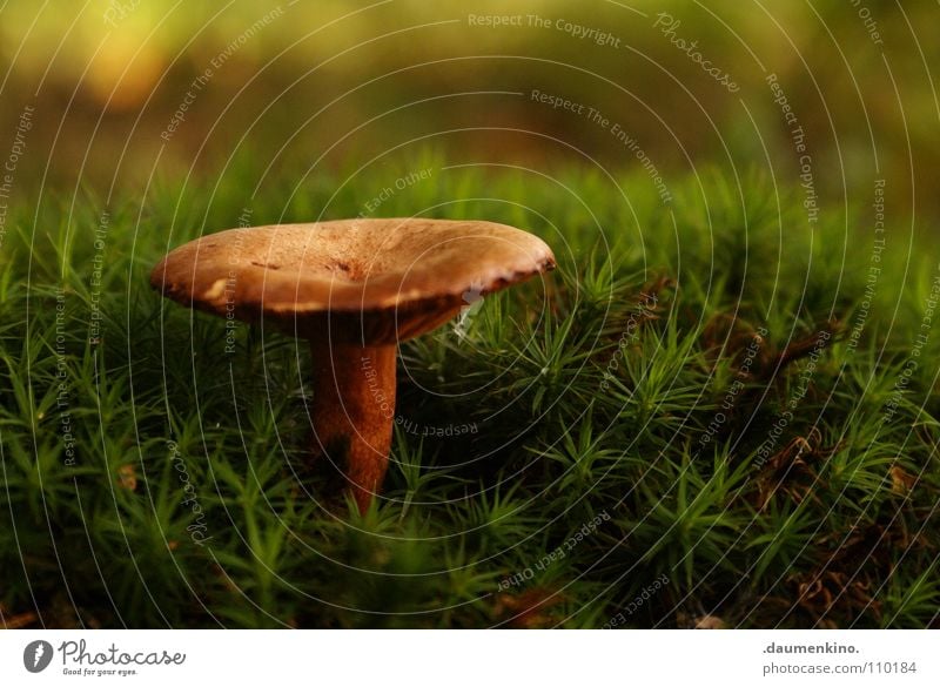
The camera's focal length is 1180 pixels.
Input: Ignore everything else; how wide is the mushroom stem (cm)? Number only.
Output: 1.5
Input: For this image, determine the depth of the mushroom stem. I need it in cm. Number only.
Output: 21.5
